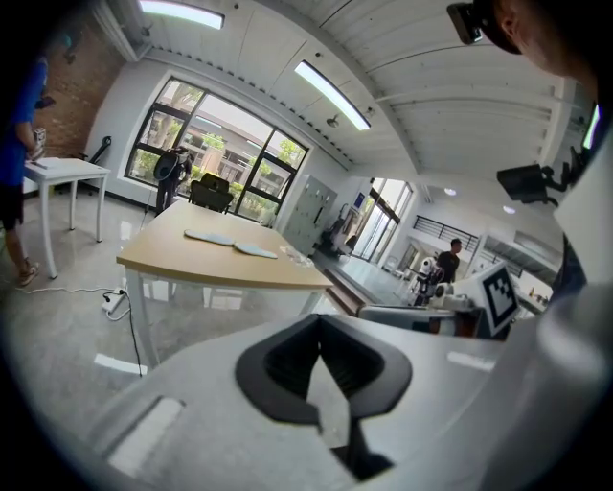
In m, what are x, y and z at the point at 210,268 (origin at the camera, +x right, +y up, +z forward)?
(-0.361, -0.095, 0.444)

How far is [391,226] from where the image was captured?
5948 millimetres

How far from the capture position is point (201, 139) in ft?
6.761

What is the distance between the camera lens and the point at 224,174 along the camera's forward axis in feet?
8.556

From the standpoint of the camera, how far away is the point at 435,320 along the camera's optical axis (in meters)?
0.094

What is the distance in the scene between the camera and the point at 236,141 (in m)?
2.434

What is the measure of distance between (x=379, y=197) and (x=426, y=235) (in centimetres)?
326.6

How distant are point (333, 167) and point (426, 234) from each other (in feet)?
18.282

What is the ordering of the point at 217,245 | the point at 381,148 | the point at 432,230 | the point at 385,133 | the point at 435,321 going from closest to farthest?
the point at 435,321, the point at 217,245, the point at 385,133, the point at 381,148, the point at 432,230

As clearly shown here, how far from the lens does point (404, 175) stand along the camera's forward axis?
2330mm

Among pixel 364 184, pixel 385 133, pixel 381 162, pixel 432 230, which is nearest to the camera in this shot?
pixel 385 133

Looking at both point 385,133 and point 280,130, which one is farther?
point 280,130

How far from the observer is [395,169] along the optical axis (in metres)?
2.510

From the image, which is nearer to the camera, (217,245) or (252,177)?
(217,245)

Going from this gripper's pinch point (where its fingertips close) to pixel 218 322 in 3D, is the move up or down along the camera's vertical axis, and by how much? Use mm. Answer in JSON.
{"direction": "down", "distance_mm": 597}

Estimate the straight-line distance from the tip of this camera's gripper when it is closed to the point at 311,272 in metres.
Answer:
0.791

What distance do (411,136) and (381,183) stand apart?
337.8 centimetres

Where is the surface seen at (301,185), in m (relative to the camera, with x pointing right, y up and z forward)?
(-0.227, 1.192, 2.890)

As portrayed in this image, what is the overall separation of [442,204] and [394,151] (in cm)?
545.8

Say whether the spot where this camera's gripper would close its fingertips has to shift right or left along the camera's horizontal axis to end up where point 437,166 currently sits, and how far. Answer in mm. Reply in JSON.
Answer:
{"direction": "right", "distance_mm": 2141}

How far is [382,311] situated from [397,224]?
23.261 feet

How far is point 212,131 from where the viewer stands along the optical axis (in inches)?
82.70

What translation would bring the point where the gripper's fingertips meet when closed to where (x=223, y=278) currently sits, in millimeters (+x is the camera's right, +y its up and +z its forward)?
(-316, -73, 337)

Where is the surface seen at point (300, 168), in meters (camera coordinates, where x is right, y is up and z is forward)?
(-0.277, 1.744, 3.157)

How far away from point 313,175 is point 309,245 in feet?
5.559

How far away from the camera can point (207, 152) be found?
7.364 feet

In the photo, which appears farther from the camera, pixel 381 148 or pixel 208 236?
pixel 381 148
